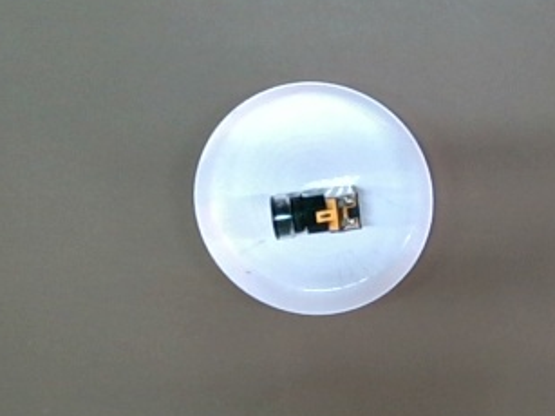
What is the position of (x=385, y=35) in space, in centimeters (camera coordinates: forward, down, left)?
(52.4, -12.9, -8.2)

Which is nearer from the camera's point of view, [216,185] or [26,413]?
[216,185]

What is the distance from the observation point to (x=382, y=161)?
54.3 centimetres

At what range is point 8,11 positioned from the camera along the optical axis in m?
0.568

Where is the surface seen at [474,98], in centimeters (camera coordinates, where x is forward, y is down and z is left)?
(52.3, -8.4, -15.1)

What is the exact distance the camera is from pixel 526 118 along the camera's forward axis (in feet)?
1.703

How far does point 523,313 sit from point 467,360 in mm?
63

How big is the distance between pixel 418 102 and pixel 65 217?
0.300m

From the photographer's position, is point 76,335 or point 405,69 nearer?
point 405,69

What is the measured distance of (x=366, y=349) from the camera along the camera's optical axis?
0.587 metres

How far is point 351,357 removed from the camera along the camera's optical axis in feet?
1.937

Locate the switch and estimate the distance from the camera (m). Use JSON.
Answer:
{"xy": [317, 214], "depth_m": 0.528}

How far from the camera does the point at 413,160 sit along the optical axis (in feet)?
1.740

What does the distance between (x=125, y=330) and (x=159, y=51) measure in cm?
23.4

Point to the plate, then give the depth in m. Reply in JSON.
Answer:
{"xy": [310, 131], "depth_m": 0.547}

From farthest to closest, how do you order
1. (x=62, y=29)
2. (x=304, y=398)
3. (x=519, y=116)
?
(x=304, y=398), (x=62, y=29), (x=519, y=116)

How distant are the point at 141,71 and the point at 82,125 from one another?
0.215 feet

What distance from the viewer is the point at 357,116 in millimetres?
535

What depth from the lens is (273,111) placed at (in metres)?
0.545
